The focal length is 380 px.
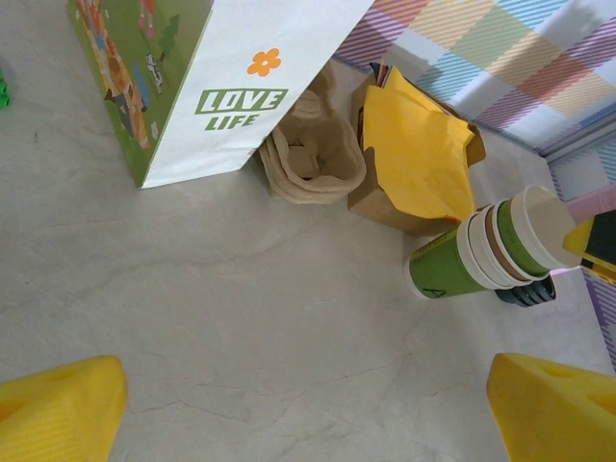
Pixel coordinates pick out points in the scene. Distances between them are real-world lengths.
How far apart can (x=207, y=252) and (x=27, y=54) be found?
0.801 ft

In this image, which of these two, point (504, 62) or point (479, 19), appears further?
point (504, 62)

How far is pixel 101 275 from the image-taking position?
1.009 ft

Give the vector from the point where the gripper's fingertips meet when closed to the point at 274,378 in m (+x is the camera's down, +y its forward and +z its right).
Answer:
(0.100, 0.256, -0.026)

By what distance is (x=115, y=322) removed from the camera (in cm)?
30.0

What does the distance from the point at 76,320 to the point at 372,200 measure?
0.32 meters

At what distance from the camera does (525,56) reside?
2.021 feet

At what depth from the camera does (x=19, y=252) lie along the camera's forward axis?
11.22 inches

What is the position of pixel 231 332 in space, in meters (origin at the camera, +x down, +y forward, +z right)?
(0.091, 0.344, -0.065)

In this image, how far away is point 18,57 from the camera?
33.8 cm

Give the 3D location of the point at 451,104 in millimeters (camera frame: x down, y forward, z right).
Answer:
(-242, 711, 283)

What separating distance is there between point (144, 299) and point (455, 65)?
601 millimetres

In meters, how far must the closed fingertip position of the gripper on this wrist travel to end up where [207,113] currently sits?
0.23

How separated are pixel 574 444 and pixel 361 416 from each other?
13.66 inches

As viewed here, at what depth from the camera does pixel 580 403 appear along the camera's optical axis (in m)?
0.07

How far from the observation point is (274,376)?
34.9cm

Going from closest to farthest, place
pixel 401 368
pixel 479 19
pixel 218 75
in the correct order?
1. pixel 218 75
2. pixel 401 368
3. pixel 479 19

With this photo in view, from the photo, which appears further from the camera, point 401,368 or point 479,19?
point 479,19

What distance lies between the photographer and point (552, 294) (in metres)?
0.54

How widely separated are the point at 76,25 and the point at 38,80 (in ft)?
0.24

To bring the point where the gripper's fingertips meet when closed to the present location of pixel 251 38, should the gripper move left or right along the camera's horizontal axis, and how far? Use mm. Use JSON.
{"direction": "left", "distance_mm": 32}

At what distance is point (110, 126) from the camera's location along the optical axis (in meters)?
0.36

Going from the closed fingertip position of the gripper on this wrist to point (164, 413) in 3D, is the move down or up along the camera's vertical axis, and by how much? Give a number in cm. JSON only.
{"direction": "down", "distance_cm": 10.7}

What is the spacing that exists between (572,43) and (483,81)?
0.13m

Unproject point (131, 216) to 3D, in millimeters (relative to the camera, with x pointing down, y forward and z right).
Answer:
(-14, 337, -153)

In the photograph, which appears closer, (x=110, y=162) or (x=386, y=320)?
(x=110, y=162)

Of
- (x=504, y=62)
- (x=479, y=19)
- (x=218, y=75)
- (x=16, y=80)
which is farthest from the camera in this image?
(x=504, y=62)
